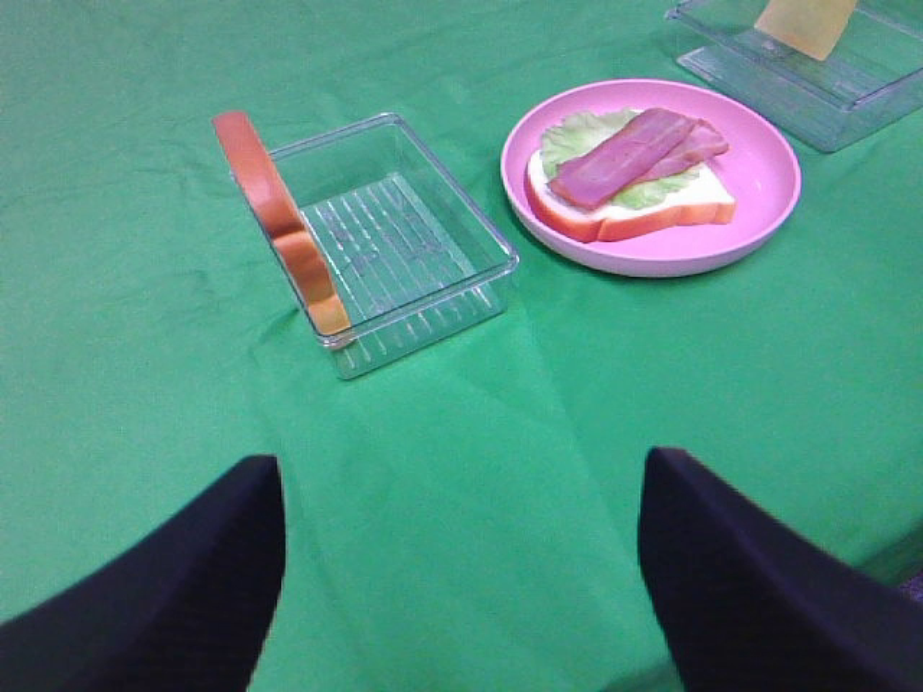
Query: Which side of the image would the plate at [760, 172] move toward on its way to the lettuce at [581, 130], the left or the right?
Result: left
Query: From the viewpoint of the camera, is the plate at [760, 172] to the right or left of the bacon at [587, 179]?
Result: right
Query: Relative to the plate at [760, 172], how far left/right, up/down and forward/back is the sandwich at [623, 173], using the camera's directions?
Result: left 4.2 inches, down 0.3 inches and back 1.2 inches
